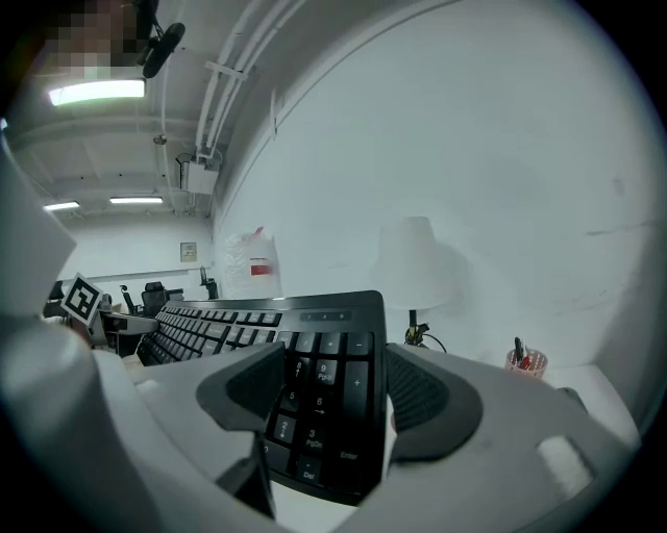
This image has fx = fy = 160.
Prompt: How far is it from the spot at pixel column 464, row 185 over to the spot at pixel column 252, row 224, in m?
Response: 1.439 meters

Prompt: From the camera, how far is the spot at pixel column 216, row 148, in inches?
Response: 75.0 inches

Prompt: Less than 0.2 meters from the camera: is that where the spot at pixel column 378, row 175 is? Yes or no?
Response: No

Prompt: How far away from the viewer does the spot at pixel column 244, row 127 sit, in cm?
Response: 160.9 centimeters

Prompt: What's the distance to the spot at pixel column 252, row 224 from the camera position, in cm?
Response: 127.8 centimeters

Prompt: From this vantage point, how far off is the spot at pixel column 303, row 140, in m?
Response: 0.729 meters

